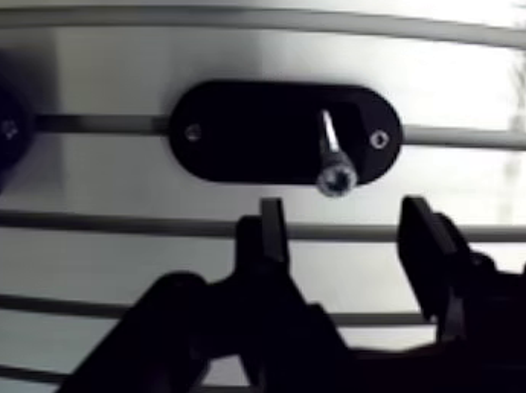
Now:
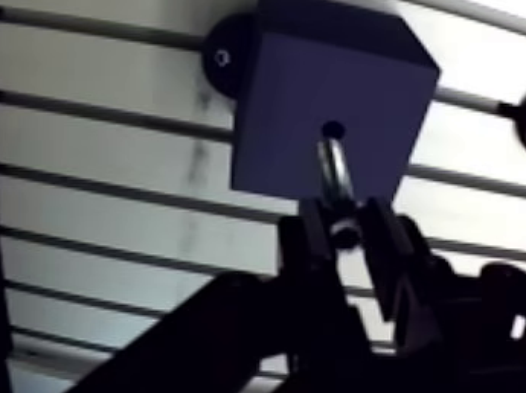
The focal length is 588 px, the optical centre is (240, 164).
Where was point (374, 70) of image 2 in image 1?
out of view
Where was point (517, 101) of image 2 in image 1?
[161, 108]
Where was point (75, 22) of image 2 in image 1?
out of view
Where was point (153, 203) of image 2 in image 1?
out of view
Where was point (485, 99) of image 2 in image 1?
[130, 118]
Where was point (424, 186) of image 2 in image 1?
[93, 239]
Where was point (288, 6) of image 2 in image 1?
out of view
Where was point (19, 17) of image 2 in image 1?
out of view
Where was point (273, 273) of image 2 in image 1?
out of view
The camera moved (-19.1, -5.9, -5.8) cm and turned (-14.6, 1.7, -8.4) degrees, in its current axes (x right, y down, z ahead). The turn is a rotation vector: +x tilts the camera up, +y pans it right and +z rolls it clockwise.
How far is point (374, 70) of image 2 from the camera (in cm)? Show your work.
In image 1: out of view, so can't triangulate
Estimated depth ≈ 22.6 cm
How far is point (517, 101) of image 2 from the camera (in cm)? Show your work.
In image 1: (161, 108)
Lens distortion: too large to triangulate
Estimated depth ≈ 30.6 cm
